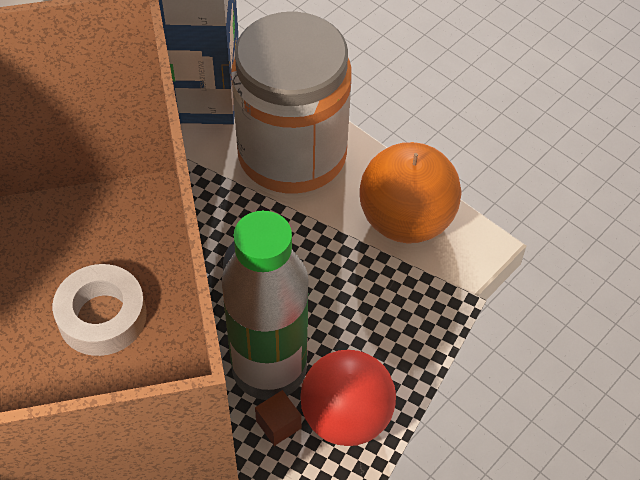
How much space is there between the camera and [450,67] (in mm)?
2021

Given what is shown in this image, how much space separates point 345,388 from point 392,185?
148 millimetres

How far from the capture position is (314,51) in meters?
0.67

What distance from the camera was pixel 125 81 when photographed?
662 millimetres

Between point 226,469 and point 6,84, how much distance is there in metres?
0.28

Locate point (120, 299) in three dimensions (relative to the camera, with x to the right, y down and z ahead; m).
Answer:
(-0.131, 0.039, 0.683)

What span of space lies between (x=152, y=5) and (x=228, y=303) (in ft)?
0.59

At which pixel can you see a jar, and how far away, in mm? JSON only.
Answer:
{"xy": [291, 101], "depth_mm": 658}

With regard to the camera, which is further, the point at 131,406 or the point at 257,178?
the point at 257,178

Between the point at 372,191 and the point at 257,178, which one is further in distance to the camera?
the point at 257,178

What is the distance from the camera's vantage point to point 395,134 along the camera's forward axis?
1.93 meters

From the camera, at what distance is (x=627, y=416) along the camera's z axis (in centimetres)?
162.1

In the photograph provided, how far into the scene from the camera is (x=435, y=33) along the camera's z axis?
207.1cm

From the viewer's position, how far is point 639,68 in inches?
79.85

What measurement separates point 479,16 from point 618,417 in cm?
88.1

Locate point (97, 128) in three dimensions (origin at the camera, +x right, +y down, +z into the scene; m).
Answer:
(-0.148, -0.074, 0.693)

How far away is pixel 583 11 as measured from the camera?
83.16 inches

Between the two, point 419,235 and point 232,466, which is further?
point 419,235
